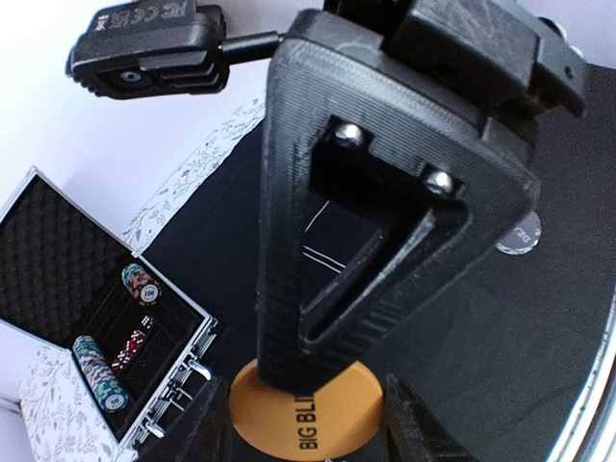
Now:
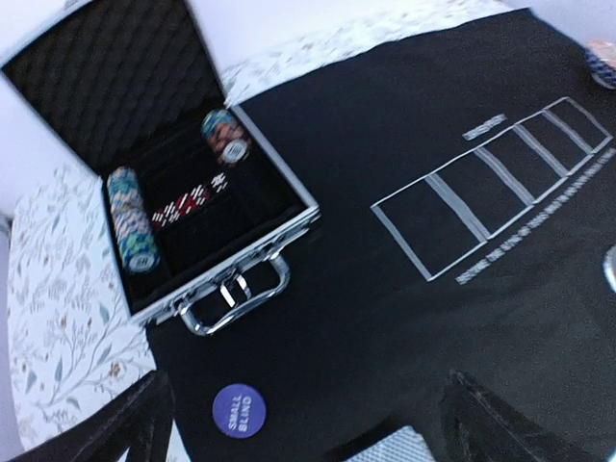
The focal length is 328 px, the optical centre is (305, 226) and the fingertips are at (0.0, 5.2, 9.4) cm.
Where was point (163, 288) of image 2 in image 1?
[130, 414]
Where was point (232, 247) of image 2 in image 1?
[165, 367]
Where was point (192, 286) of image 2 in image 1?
[149, 406]
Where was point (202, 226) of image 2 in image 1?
[148, 359]
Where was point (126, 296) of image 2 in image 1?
[111, 430]
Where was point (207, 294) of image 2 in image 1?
[165, 409]
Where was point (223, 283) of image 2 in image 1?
[171, 397]
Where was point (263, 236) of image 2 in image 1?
[181, 351]
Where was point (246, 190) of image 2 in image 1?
[165, 320]
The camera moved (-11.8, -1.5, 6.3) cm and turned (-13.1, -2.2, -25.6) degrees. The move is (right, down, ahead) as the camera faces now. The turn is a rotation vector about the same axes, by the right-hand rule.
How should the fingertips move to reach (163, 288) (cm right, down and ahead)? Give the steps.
Same point in image 1: (130, 414)
Lens distortion: too large to triangulate
Estimated depth ≈ 26.9 cm
Right of the camera ≈ -12.6 cm
Down from the camera ≈ 5.5 cm
From the fingertips = (right, down, depth) − fingertips = (-12.6, 5.5, 26.9) − (0.0, 5.2, 9.4) = (-12.6, 0.3, 17.5) cm
Between the fingers? no
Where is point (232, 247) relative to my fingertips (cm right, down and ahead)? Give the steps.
Same point in image 1: (165, 367)
Lens distortion: too large to triangulate
Estimated depth ≈ 27.9 cm
Right of the camera = (x − centre x) × depth ÷ focal length = (232 − 305) × 27.9 ÷ 328 = -6.2 cm
Down from the camera = (y − centre y) × depth ÷ focal length = (247 − 226) × 27.9 ÷ 328 = 1.8 cm
From the fingertips = (right, down, depth) − fingertips = (-6.2, 1.8, 27.9) − (0.0, 5.2, 9.4) = (-6.2, -3.4, 18.5) cm
Between the fingers? no
